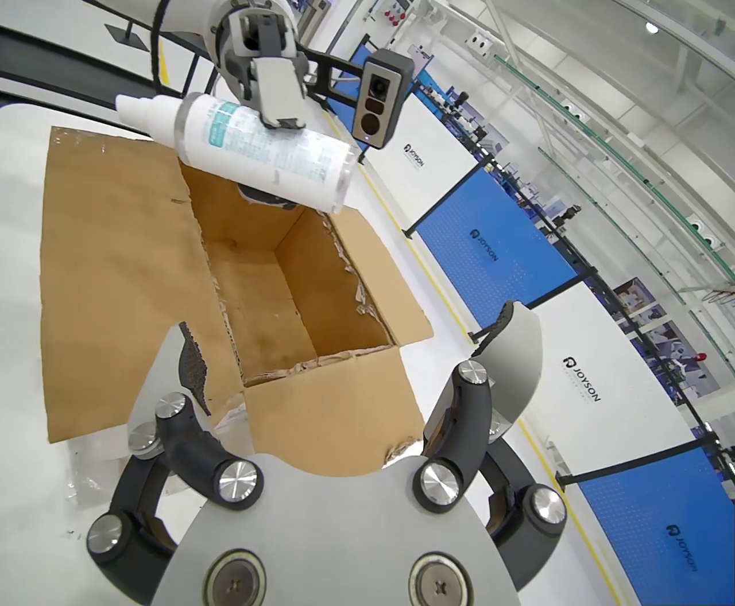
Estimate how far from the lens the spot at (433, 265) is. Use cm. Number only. 324
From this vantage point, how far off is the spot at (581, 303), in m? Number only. 2.25
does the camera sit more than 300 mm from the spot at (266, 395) No.
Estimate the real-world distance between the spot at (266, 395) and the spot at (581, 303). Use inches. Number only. 114
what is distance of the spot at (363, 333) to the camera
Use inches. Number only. 17
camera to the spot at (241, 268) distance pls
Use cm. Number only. 51
